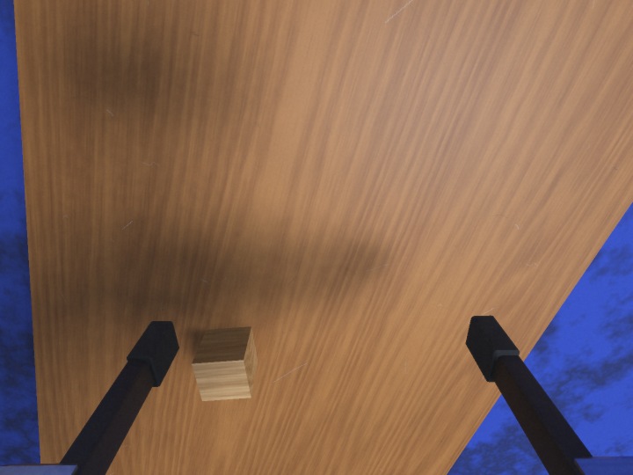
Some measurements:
The z-distance from the camera to the cube near x=226, y=364 is 15.5 centimeters.
The actual distance between the spot at pixel x=178, y=456 and the cube near x=226, y=364 is close to 11.4 centimeters.
The spot at pixel x=521, y=460 and the spot at pixel x=396, y=198 sit about 21.7 centimeters from each other.
Depth comparison of the spot at pixel x=521, y=460 and the spot at pixel x=381, y=267: the farther is the spot at pixel x=521, y=460.
The range from the camera to the spot at pixel x=409, y=257 is 16.3 centimeters.
The spot at pixel x=178, y=456 is farther from the camera than the spot at pixel x=602, y=160 by 7.1 centimeters.
The estimated depth of the spot at pixel x=396, y=198 from the camera is 15.0 centimeters.
The depth of the spot at pixel x=46, y=157 is 14.0 centimeters.
